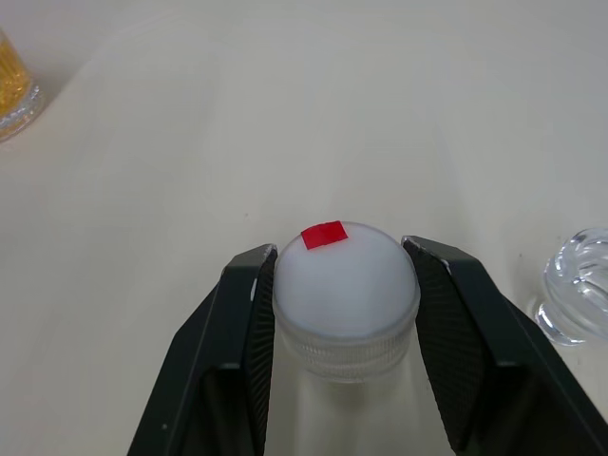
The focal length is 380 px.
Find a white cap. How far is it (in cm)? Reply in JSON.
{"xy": [347, 279], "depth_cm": 8.2}
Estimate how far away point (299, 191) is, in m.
0.149
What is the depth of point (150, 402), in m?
0.056
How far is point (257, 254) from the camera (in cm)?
8.5
